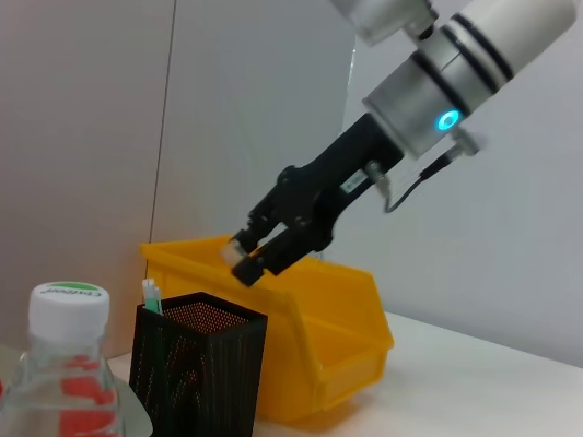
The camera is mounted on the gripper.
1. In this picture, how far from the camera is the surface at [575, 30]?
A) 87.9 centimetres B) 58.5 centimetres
A
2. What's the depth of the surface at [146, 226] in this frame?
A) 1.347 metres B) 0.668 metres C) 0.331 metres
B
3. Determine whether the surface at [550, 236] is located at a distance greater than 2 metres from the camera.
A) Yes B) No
B
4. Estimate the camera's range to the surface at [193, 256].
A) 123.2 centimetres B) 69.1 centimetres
B
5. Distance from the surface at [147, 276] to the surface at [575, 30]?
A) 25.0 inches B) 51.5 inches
A
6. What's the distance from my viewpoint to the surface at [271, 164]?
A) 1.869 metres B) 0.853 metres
B
